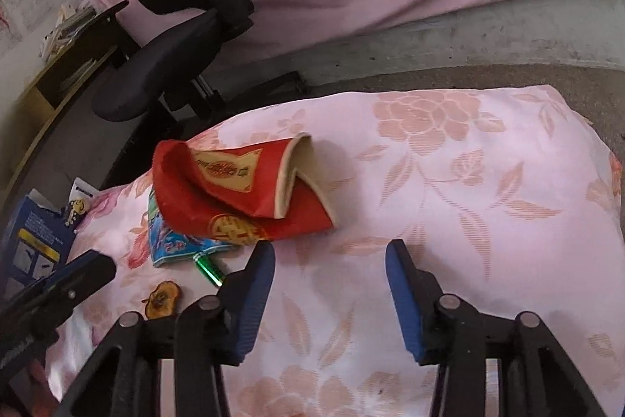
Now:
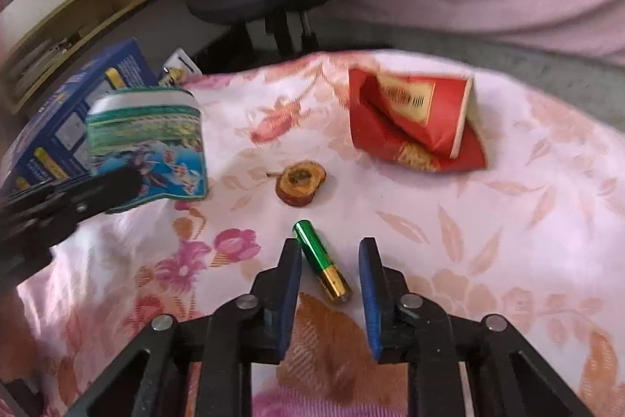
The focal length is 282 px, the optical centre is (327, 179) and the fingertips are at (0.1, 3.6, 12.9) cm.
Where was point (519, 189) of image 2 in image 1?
[374, 243]
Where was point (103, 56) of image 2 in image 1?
[15, 216]
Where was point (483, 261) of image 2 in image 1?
[335, 348]
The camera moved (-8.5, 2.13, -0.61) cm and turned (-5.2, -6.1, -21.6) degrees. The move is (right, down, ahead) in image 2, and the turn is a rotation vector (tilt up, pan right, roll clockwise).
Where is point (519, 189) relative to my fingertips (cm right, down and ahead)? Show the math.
In image 1: (374, 243)
Lens distortion: too large to triangulate
Depth by eye ≈ 13.3 cm
Right of the camera ≈ 11.0 cm
Down from the camera ≈ 0.6 cm
Offset = (right, down, depth) − fingertips = (11.0, 0.6, 13.3) − (0.1, 3.6, 12.9) = (10.9, -3.0, 0.4) cm
If I closed now, would that point be between the fingertips? no
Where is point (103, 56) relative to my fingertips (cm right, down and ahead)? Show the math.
In image 1: (15, 216)
Lens distortion: large, but it has little effect on this depth
Corrected for the turn = (15, 216) rotated by (5.2, 6.1, 21.6) degrees = (84, 87)
Parallax in y = 87 − 56 = 31 px
Pixels from centre = 87 − 179 = -92 px
Depth = (focal length × move down − pixels from centre × move ahead) ÷ parallax = (282 × 2.13 − (-92) × (-0.61)) ÷ 31 = (600.66 − 56.12) ÷ 31 = 544.54 ÷ 31 = 17.6 cm
Right of the camera ≈ -20.3 cm
Down from the camera ≈ -11.1 cm
Offset = (right, down, depth) − fingertips = (-20.3, -11.1, 17.6) − (0.1, 3.6, 12.9) = (-20.4, -14.7, 4.7) cm
If I closed now, would that point be between the fingertips? no
